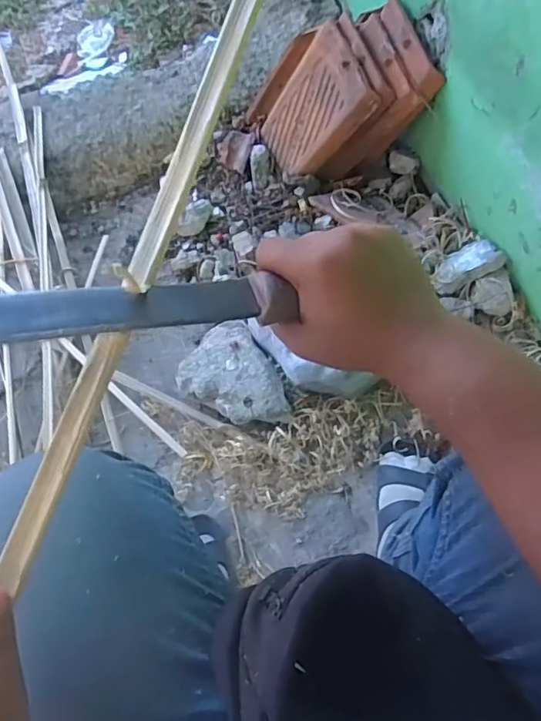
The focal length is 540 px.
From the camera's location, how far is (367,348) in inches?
13.21

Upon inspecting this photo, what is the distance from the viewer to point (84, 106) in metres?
1.111

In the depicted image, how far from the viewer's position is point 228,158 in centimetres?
107.2

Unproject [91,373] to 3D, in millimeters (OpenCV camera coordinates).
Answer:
(-105, 8, 317)

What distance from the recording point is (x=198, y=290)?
0.332 m

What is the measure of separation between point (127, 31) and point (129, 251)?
126.7 centimetres

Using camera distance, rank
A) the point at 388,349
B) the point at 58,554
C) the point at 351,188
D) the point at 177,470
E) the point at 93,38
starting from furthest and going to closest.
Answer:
the point at 93,38 > the point at 351,188 > the point at 177,470 > the point at 58,554 > the point at 388,349

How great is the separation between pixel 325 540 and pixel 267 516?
9.1 cm

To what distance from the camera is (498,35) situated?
703 mm

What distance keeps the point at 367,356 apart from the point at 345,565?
0.125 metres

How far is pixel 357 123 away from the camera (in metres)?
0.901

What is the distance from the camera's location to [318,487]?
0.812 m

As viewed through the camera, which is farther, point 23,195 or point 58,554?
point 23,195

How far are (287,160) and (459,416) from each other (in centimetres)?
83.6

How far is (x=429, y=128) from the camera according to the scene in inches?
36.92

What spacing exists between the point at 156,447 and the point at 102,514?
19.34 inches

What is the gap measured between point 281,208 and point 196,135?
69.7 cm

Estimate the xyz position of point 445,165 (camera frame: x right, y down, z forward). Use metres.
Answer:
(0.301, -0.336, 0.933)

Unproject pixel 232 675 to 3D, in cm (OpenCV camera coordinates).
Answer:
(-2.3, 19.0, 32.8)

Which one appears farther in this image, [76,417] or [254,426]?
[254,426]

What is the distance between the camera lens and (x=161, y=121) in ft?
3.582

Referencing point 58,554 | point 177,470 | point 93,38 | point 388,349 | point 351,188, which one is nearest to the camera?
point 388,349

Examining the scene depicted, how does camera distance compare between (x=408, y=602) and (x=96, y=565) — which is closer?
(x=408, y=602)
